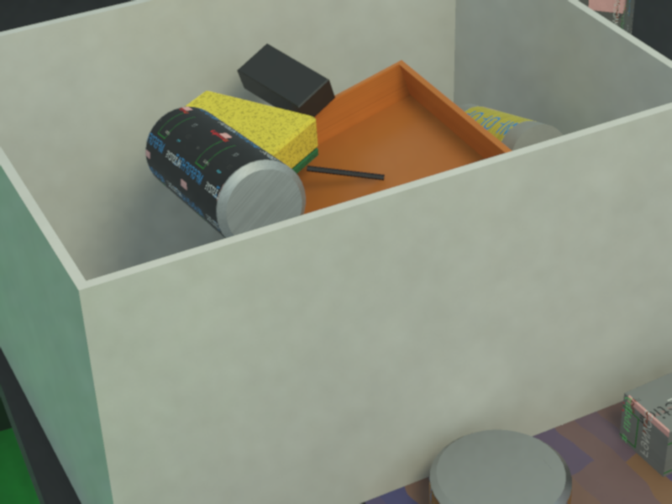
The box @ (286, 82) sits 981 millimeters from the camera.
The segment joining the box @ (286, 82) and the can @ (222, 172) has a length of 201 millimeters.
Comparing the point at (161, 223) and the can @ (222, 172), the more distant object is the point at (161, 223).
